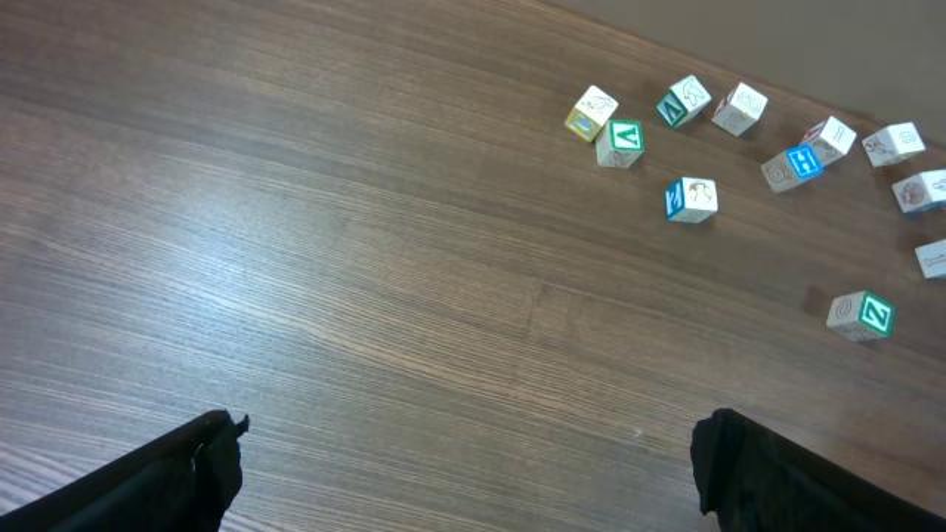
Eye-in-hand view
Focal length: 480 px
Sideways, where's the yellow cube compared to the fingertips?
Looks like 108 mm right.
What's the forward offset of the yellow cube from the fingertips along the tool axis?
The yellow cube is 372 mm ahead.
